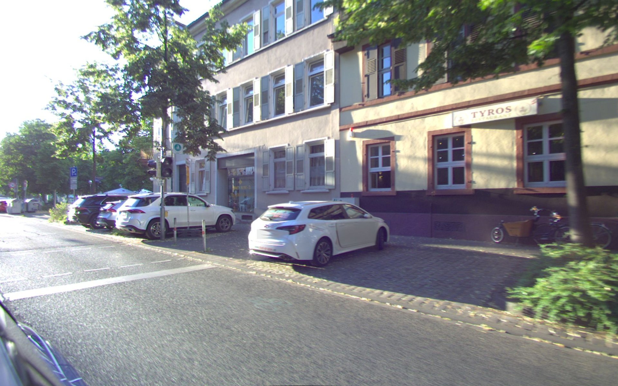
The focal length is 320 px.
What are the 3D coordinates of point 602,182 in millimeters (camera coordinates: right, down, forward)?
(7965, -238, 8571)

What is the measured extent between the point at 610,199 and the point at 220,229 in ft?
43.3

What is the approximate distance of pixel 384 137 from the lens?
12.8 m

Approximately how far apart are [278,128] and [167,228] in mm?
7524

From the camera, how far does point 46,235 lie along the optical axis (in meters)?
13.8

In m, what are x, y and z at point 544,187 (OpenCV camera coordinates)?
(6.99, -0.12, 9.36)

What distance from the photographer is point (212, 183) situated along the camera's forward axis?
21.0 metres

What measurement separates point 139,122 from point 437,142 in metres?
14.3

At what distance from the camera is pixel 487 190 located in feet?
34.1

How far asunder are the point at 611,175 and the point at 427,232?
5132 mm

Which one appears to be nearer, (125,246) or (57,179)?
(125,246)

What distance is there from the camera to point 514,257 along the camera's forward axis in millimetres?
7789

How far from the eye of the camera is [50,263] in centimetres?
761

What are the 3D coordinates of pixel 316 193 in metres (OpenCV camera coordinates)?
(0.58, 0.08, 15.13)

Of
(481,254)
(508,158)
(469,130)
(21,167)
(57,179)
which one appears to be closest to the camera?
(481,254)

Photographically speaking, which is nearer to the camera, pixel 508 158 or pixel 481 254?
pixel 481 254

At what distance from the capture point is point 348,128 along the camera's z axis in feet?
45.8

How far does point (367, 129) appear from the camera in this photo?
525 inches

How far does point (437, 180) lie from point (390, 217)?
2.22 meters

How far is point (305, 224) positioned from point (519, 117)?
772 cm

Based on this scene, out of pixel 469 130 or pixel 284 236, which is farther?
pixel 469 130

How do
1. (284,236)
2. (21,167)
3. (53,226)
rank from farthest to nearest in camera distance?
(21,167)
(53,226)
(284,236)

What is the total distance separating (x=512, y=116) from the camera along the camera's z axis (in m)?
9.83
